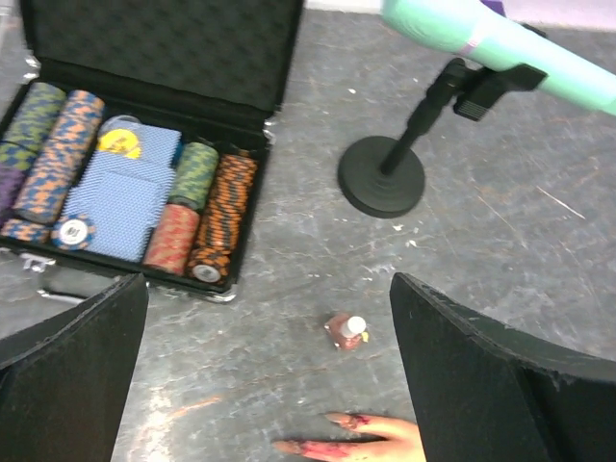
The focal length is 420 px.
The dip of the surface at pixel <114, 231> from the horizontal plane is 4 degrees.
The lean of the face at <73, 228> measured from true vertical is 90 degrees.
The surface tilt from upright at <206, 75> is 29 degrees.
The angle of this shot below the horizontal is 66 degrees.
